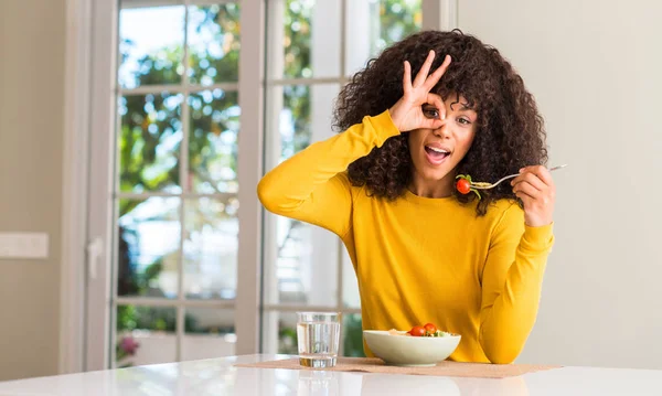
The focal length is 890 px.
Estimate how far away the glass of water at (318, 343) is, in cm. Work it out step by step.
Endpoints: (318, 312), (318, 367)
Actual size ≈ 10.4 cm
Size in pixels = 367 - 312 = 55 px
Depth = focal length * actual size / size in pixels = 890 * 10.4 / 55 = 168.3 cm
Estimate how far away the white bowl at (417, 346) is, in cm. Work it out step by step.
Endpoints: (362, 336), (460, 341)
Actual size ≈ 18.5 cm
Size in pixels = sqrt((460 - 362)^2 + (341 - 336)^2) = 98 px
Depth = focal length * actual size / size in pixels = 890 * 18.5 / 98 = 168.0 cm
